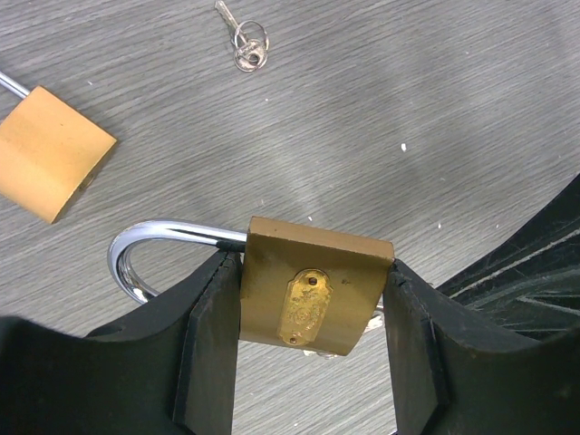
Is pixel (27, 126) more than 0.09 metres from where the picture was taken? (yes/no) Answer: Yes.
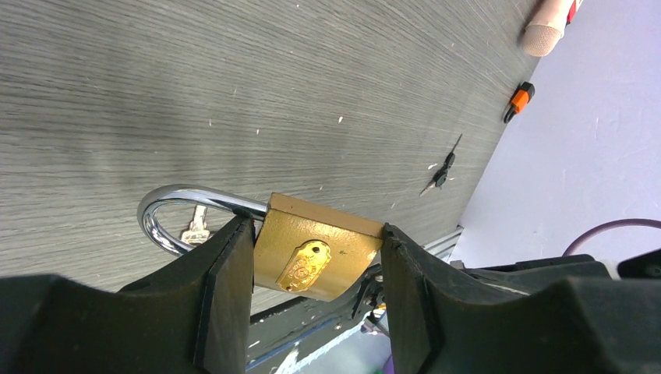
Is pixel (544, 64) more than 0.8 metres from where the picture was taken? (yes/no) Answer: No.
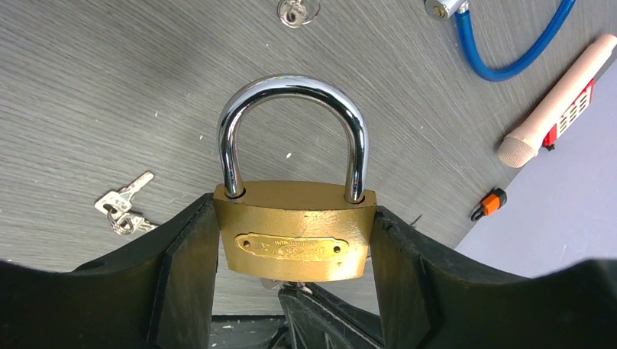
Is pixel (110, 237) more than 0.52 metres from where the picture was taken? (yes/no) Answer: No.
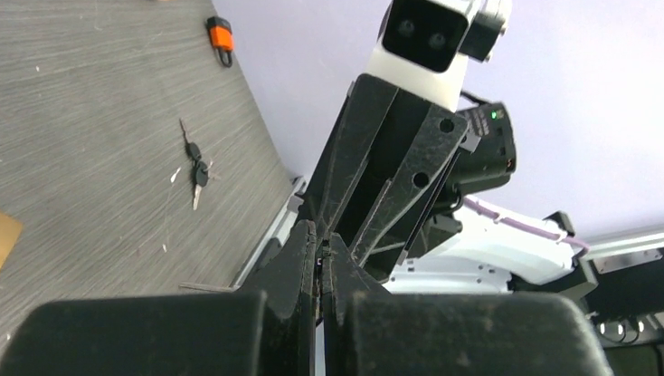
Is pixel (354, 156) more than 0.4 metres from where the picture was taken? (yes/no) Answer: No.
